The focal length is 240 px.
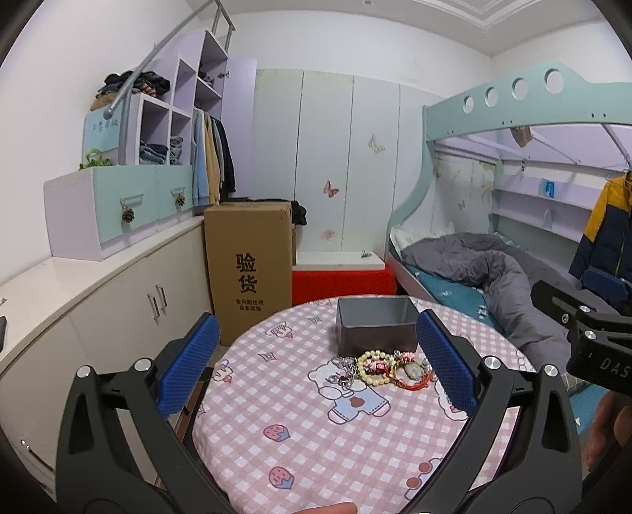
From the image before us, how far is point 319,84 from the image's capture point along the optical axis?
161.1cm

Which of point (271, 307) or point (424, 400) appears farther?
point (271, 307)

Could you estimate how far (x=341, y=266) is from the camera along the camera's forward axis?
1.70m

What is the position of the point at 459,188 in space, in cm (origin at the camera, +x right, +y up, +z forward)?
(128.6, 50.0, 190.7)

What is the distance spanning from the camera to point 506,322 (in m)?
0.73

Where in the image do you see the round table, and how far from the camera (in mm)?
(300, 447), 212 mm

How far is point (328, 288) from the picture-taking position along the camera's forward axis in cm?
166.7

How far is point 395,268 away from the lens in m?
1.79

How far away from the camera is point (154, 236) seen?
0.83 meters

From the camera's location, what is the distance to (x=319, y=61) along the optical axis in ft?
5.11

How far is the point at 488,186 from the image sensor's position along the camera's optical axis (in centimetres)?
191.3

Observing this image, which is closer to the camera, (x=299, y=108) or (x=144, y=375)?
(x=144, y=375)

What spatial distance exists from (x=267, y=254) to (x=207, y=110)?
123.9 cm

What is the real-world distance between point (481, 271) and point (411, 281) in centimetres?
46.7

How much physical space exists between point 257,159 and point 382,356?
169.7 centimetres

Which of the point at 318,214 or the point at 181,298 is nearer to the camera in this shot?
the point at 181,298

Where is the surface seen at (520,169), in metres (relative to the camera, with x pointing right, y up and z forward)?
(1.862, 0.685, 1.588)

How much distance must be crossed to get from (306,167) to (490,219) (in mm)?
1867
